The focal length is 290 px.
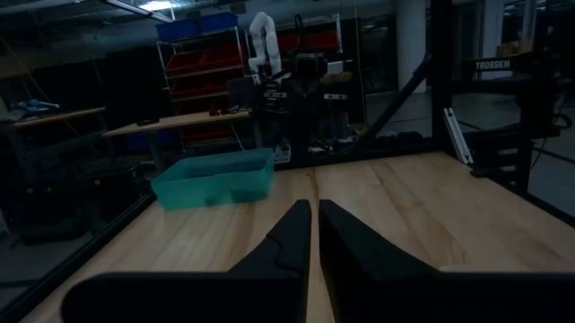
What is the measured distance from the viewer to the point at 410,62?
464.8cm

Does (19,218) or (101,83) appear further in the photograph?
(101,83)

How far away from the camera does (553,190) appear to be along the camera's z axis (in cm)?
203.4

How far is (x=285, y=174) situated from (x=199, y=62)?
3.558 m

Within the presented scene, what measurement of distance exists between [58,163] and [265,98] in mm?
3445

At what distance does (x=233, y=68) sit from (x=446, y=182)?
3674 mm

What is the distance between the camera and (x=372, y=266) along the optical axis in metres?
0.060

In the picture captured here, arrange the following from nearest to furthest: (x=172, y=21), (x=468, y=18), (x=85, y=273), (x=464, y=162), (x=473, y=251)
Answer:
(x=473, y=251) < (x=85, y=273) < (x=464, y=162) < (x=172, y=21) < (x=468, y=18)

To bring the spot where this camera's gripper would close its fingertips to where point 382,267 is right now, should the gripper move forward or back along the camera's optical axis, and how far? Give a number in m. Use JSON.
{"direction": "back", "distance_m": 0.050}

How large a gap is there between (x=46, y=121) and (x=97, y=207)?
52.60 inches

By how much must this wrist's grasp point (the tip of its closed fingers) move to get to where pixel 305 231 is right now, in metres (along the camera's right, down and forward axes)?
(-0.006, -0.001, -0.032)

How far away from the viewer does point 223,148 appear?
12.879ft

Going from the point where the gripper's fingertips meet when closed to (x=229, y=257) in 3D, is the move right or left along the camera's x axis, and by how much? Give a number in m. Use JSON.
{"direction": "left", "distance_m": 0.101}

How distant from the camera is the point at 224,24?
3656mm

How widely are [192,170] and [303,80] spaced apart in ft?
1.293

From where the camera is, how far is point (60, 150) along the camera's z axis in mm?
3067

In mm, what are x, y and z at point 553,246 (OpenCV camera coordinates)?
(330, 103, 359)

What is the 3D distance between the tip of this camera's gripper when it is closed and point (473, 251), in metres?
0.359

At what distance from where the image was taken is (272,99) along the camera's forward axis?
615 millimetres

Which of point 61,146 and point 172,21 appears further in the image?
point 172,21

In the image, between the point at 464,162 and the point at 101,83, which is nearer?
the point at 464,162

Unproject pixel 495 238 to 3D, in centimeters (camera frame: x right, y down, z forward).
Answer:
(27.9, 10.1, 39.0)

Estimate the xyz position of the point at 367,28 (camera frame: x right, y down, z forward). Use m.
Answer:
(1.209, -2.123, 4.511)

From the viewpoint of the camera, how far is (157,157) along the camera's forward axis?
3.331m

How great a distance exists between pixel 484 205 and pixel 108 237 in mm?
673

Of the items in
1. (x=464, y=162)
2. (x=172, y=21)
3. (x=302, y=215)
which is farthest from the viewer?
(x=172, y=21)

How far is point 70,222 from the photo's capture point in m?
2.466
